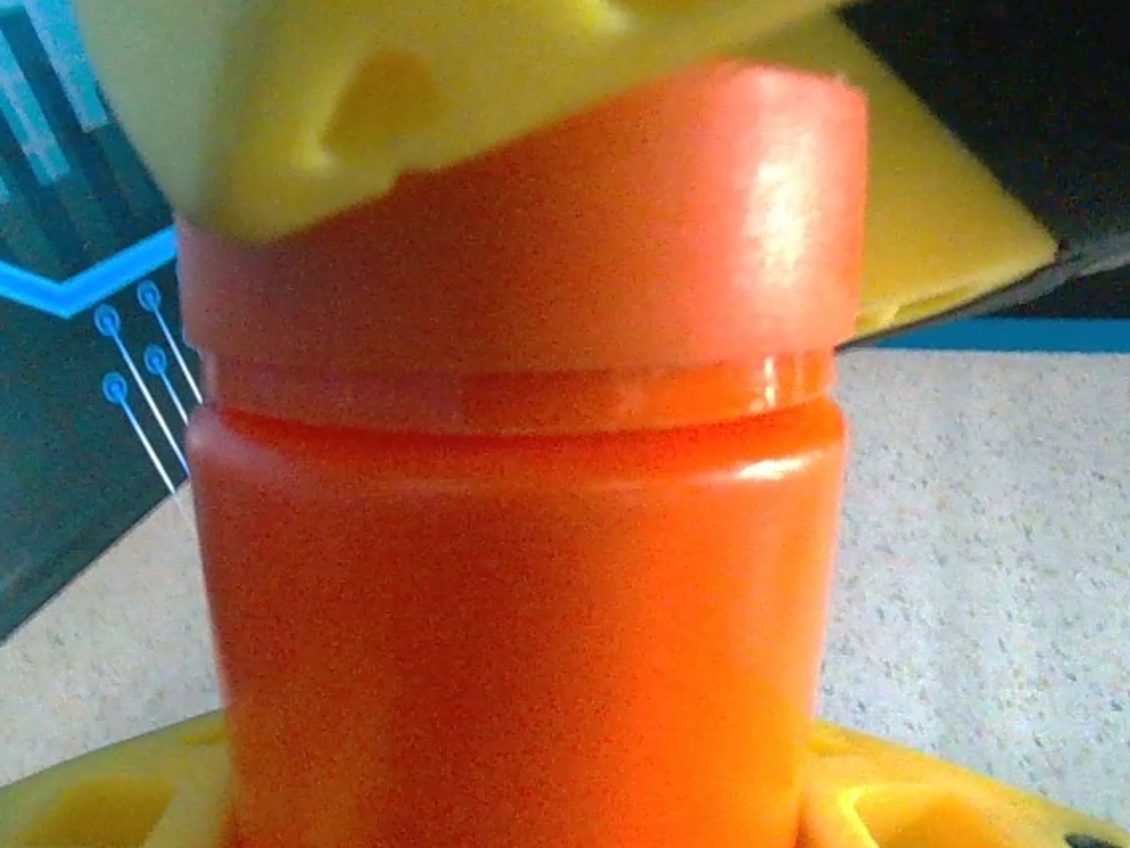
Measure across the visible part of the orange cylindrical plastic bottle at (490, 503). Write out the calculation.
True size: about 4.5 cm
Opposite edges: (197, 503), (839, 503)
Apparent size = 839 - 197 = 642 px
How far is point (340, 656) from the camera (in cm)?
5.0
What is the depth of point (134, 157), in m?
0.50
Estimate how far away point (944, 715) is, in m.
0.29
